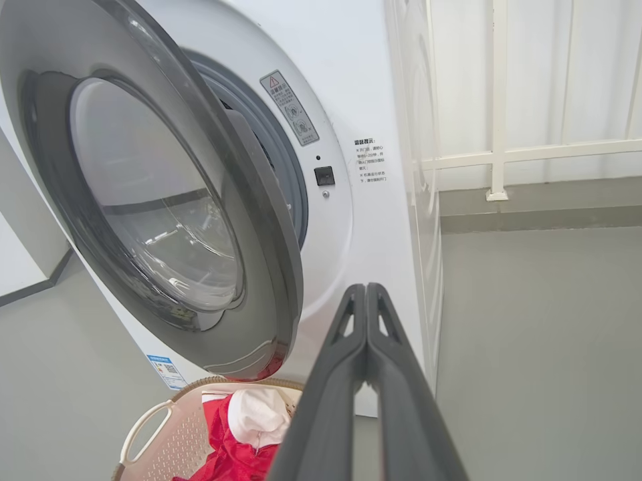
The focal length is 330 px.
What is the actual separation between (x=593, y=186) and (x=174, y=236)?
1118mm

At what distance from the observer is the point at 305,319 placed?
1.525ft

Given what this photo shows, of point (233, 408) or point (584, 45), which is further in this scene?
point (584, 45)

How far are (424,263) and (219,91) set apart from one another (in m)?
0.313

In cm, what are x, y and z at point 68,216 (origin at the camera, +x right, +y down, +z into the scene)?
(-34.4, -3.4, 47.5)

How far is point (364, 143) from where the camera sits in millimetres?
313

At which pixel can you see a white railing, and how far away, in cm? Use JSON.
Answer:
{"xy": [496, 101], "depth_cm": 85.2}

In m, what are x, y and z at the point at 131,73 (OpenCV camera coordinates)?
(-0.132, -0.117, 0.238)

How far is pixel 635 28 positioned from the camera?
2.262ft

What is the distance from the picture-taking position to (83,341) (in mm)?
999

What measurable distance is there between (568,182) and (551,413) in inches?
30.99

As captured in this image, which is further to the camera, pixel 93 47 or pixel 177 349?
pixel 177 349

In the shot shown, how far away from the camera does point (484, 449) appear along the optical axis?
1.429 feet

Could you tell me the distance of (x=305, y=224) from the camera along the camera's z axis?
403 mm

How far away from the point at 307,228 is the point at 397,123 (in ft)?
0.545

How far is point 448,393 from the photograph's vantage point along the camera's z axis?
0.532 meters

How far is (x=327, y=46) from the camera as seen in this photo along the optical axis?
0.287 m

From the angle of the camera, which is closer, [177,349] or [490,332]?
[177,349]
